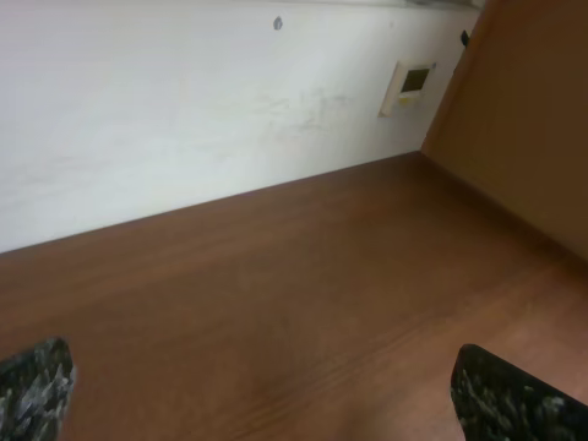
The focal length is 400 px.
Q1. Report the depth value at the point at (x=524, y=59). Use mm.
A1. 904 millimetres

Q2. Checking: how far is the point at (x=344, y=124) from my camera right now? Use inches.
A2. 35.2 inches

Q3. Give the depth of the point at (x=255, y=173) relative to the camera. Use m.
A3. 0.816 metres

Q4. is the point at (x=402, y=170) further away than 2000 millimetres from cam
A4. no

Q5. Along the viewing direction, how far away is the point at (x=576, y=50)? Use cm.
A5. 83.0 centimetres

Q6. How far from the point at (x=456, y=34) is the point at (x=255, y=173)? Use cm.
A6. 57.6 centimetres

